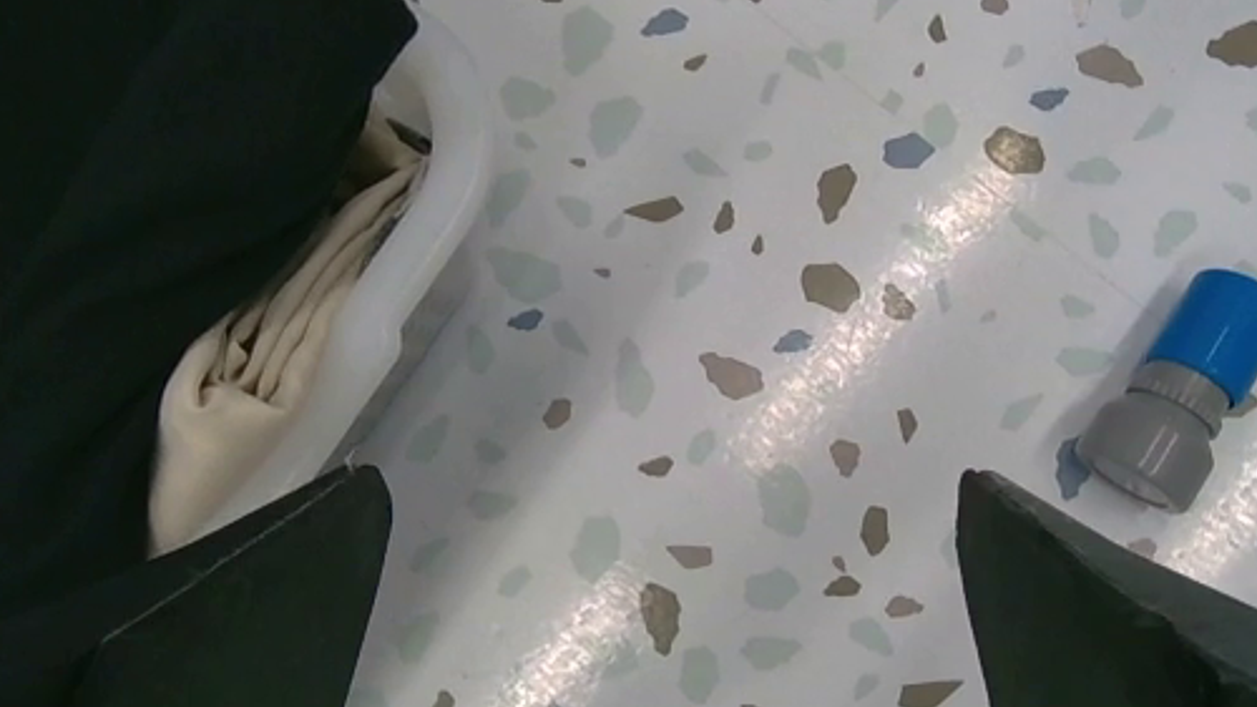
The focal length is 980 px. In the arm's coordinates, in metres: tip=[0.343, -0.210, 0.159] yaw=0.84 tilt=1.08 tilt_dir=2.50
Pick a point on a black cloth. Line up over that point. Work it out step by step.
Black cloth: pixel (157, 38)
Going straight down, the gripper lands at: (766, 524)
Offset right in the image ~ -0.108 m
Offset up in the image ~ 0.089 m
Image right, in the arm's axes = (cos(yaw), sin(yaw)) = (cos(0.84), sin(0.84)) = (0.667, 0.745)
Image up, in the arm's axes = (-sin(yaw), cos(yaw)) = (-0.745, 0.667)
Move = offset right * image right + offset up * image up = -0.108 * (0.667, 0.745) + 0.089 * (-0.745, 0.667) = (-0.138, -0.021) m
Goal = tip + move = (0.343, -0.210) + (-0.138, -0.021) = (0.205, -0.231) m
Length of the move = sqrt((-0.138)**2 + (-0.021)**2) = 0.140 m
Lined up before moving (within 0.02 m)? 0.140 >= 0.02, so no
